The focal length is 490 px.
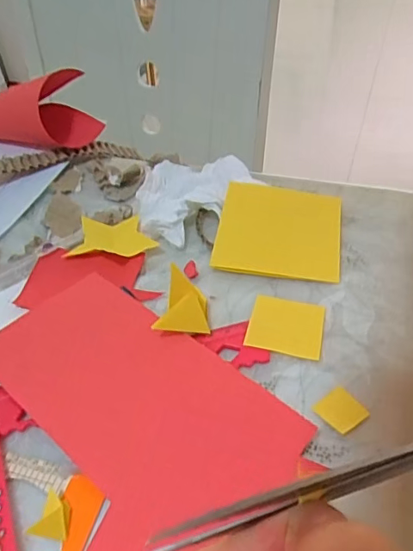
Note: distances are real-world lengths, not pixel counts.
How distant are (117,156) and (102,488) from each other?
1.044 ft

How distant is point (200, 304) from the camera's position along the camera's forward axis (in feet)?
0.928

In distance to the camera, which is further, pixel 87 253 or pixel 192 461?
pixel 87 253

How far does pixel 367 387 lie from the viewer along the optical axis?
25.8 cm

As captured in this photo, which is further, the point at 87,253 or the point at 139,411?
the point at 87,253

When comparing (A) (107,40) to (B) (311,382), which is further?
(A) (107,40)

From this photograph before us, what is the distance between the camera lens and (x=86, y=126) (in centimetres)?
46.3

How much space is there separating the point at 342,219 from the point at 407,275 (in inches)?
2.56

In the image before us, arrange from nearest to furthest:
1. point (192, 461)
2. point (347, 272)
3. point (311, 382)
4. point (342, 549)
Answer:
point (342, 549), point (192, 461), point (311, 382), point (347, 272)

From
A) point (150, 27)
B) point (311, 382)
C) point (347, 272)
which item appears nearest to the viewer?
point (311, 382)

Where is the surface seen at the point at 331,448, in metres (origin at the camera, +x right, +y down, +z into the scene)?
(0.059, 0.081, 0.237)

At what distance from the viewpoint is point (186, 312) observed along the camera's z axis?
0.907 feet

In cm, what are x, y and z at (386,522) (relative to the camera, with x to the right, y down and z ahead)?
(7.6, 10.3, 21.3)

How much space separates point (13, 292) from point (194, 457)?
17.2cm

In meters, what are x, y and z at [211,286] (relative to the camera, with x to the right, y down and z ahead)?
(0.003, 0.007, 0.320)

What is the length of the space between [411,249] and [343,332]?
0.300 ft

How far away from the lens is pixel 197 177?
398mm

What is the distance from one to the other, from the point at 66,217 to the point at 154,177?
7.6 centimetres

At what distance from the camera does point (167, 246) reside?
13.72 inches

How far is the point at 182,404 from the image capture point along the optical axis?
248mm

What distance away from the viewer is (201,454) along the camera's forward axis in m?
0.232

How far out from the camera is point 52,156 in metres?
0.447

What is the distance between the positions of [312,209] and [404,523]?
0.703 feet
